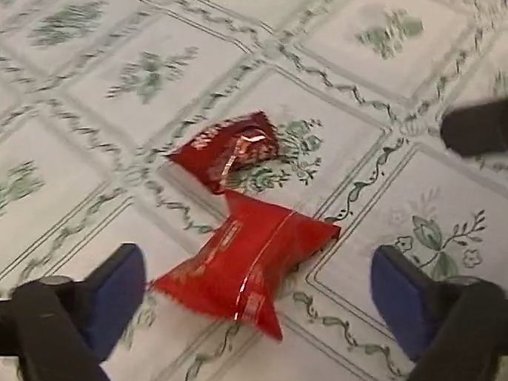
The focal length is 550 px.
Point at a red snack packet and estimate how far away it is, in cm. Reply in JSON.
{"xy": [233, 279], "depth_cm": 18.6}
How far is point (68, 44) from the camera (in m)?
0.326
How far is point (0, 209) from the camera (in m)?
0.248
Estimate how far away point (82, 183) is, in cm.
25.3
